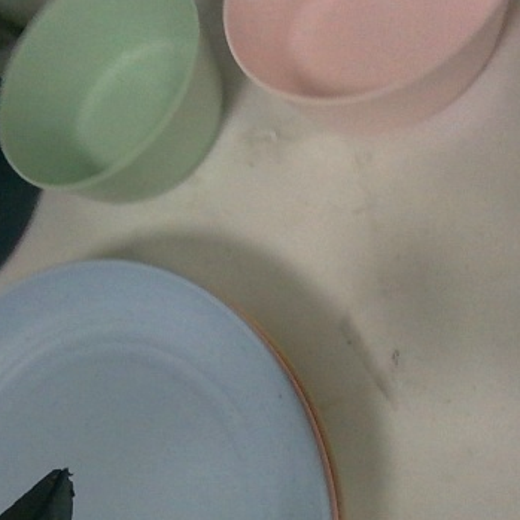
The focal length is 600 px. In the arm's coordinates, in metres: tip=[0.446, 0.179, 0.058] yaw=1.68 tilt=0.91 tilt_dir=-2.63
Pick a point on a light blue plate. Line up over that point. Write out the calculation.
Light blue plate: at (108, 370)
Spot straight below the gripper: (430, 498)
Offset right in the image: about -0.140 m
Offset up in the image: about 0.058 m
Image right, in the arm's axes = (cos(yaw), sin(yaw)) = (cos(1.68), sin(1.68)) = (-0.109, 0.994)
Image up, in the arm's axes = (-sin(yaw), cos(yaw)) = (-0.994, -0.109)
Move = offset right * image right + offset up * image up = -0.140 * (-0.109, 0.994) + 0.058 * (-0.994, -0.109) = (-0.042, -0.145) m
New position = tip + move = (0.446, 0.179) + (-0.042, -0.145) = (0.404, 0.034) m
Distance to move = sqrt((-0.042)^2 + (-0.145)^2) = 0.151 m
Lined up already (within 0.02 m)? 0.151 >= 0.02, so no
